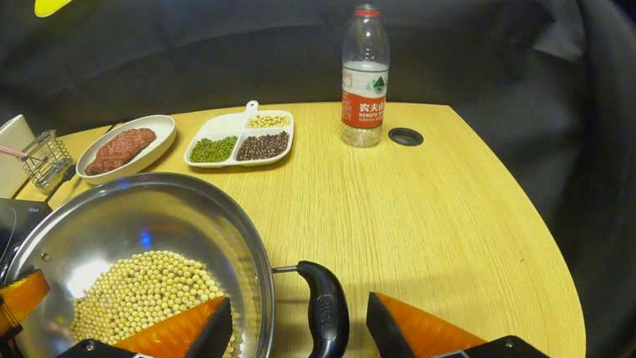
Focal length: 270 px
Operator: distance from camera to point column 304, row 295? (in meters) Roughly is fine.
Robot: About 0.20m from the camera.
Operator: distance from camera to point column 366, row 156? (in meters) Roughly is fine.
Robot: About 0.35m from the camera.
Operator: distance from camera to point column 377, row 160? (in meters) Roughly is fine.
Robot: About 0.34m from the camera.
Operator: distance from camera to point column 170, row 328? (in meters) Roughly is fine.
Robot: About 0.09m from the camera.
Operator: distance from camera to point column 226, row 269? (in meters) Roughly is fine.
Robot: About 0.19m from the camera.
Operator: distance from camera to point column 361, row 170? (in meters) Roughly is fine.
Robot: About 0.33m from the camera.
